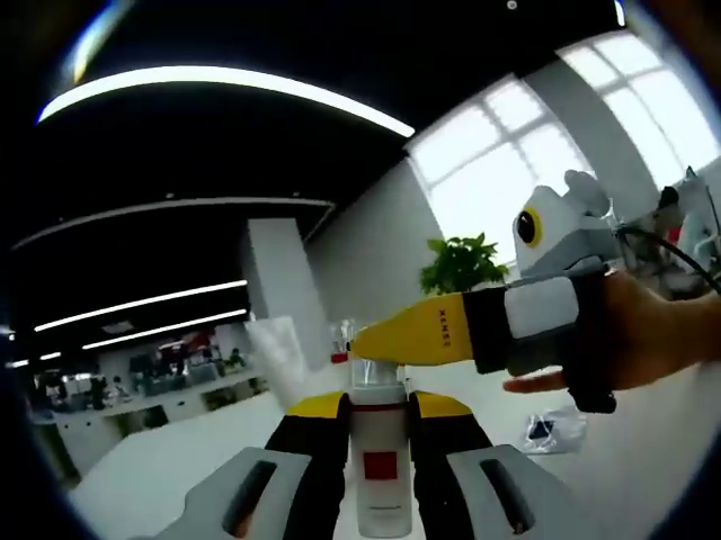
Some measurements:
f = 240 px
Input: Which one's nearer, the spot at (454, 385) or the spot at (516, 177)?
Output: The spot at (454, 385)
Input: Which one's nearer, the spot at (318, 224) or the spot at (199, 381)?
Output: The spot at (199, 381)
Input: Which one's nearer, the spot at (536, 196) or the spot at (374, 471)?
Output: The spot at (374, 471)
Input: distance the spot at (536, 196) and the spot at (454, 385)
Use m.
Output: 0.3m
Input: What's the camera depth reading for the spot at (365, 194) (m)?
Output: 3.1m
